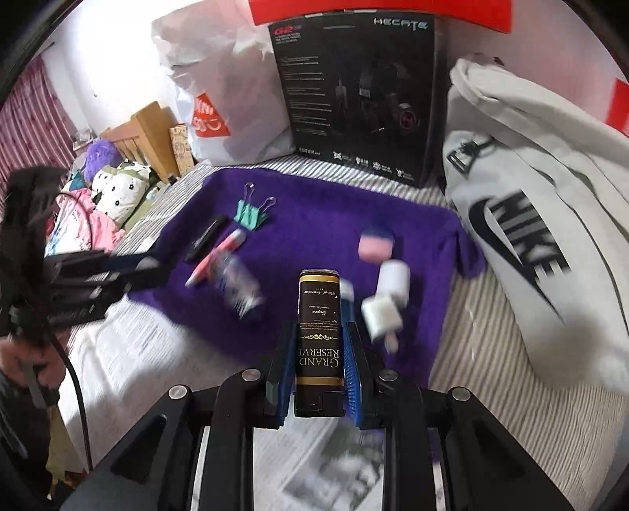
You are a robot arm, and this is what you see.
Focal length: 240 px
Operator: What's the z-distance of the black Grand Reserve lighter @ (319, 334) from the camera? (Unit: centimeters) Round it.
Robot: Estimated at 11 cm.
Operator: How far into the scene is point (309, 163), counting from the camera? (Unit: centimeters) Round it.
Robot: It's roughly 36 cm from the lens.
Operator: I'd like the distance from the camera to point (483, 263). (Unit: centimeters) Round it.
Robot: Point (483, 263) sits about 22 cm away.
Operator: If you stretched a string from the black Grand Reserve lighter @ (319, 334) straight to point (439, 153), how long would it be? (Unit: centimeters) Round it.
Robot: They're about 28 cm apart.
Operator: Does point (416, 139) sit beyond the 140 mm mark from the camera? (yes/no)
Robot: yes
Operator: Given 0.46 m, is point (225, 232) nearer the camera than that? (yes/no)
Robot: yes
